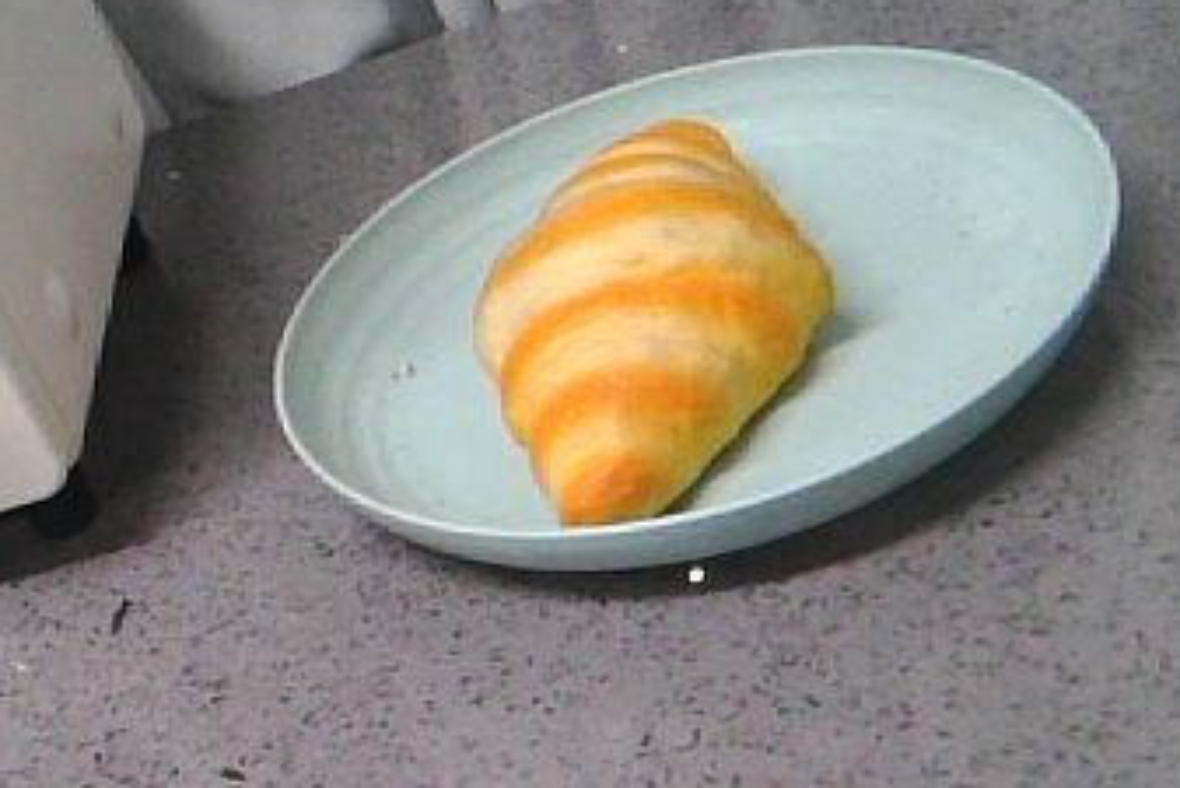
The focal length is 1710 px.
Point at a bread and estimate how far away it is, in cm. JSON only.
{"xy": [649, 313], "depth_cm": 37.4}
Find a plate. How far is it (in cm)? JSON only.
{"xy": [950, 187], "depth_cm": 43.1}
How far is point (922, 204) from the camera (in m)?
0.430
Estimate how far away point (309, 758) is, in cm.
36.1
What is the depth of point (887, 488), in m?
0.348
